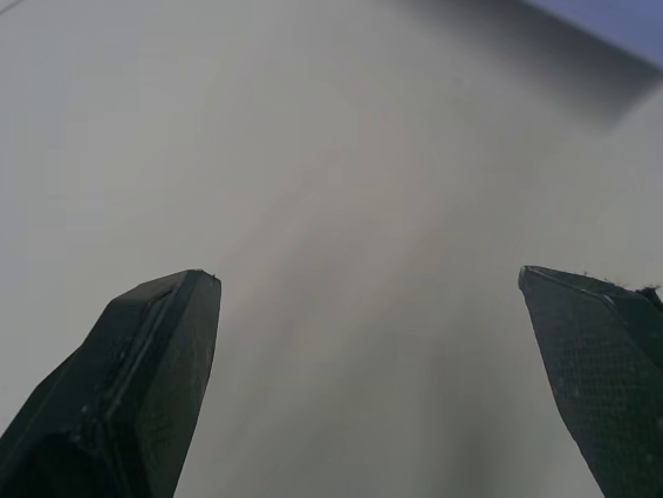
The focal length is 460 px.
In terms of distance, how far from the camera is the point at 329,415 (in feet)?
0.418

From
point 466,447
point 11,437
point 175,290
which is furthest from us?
point 466,447

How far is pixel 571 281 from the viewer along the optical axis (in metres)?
0.084

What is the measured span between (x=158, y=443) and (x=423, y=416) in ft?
0.265

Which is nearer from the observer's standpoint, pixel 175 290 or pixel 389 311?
pixel 175 290

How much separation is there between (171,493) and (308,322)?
0.078 metres

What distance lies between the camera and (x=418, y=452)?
0.396 feet

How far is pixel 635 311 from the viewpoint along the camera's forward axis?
0.230 ft

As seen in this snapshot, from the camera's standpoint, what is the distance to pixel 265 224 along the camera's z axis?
162 millimetres

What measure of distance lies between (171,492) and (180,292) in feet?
0.103

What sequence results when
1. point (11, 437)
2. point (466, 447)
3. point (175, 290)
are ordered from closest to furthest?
point (11, 437) → point (175, 290) → point (466, 447)

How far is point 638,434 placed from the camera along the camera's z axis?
6.5cm

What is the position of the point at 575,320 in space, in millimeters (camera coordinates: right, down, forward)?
(43, 12, 80)

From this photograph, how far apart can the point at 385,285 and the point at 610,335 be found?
8.5 centimetres

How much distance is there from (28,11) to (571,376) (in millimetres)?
281

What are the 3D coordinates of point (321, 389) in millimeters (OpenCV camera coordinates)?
(-3, 40, 132)

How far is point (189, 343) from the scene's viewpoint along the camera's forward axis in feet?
0.261

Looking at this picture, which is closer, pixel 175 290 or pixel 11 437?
pixel 11 437

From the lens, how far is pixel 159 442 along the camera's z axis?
0.065m

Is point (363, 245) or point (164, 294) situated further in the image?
point (363, 245)

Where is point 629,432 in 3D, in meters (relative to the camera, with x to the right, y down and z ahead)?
(0.043, 0.027, 0.067)

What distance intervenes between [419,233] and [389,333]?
0.038m

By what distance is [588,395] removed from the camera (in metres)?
0.077
